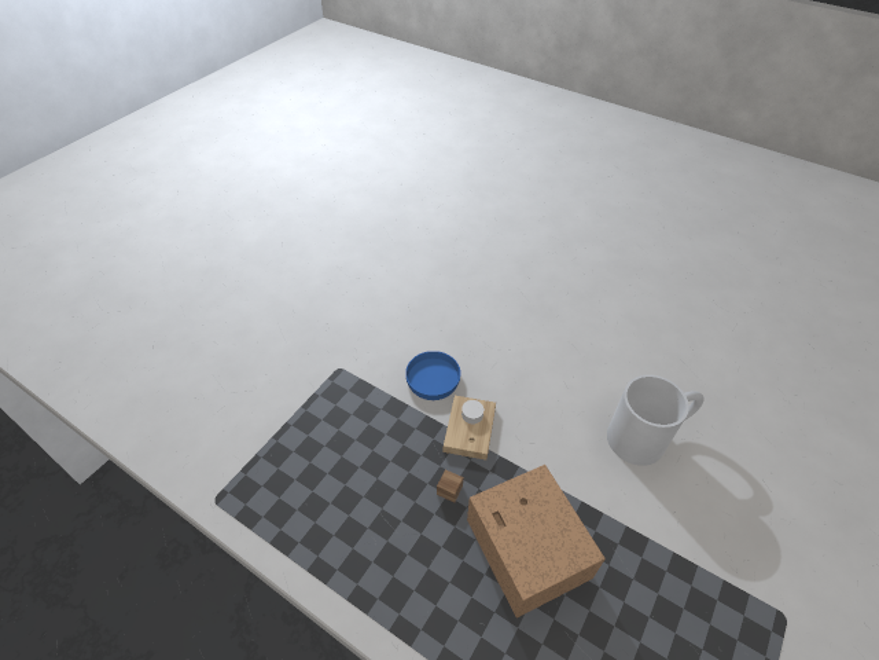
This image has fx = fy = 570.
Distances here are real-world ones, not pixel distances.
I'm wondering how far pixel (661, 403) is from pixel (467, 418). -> ~9 inches
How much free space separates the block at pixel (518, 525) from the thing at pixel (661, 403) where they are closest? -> ~4 inches
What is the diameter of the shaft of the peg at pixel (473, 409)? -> ~1 inch
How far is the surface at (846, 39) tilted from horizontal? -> ~90 degrees
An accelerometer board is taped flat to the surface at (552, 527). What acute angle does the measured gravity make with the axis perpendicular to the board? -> ~0 degrees
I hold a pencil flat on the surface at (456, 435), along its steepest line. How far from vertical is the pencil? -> ~90 degrees
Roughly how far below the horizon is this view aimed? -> ~49 degrees
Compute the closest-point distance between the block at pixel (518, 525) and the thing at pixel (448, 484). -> ~1 inch
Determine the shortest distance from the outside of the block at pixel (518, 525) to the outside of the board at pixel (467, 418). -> ~2 inches
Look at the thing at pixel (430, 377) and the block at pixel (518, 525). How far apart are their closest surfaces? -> ~6 inches
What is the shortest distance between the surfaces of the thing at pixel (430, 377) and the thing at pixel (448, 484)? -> ~4 inches
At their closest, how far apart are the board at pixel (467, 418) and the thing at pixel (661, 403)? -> ~5 inches
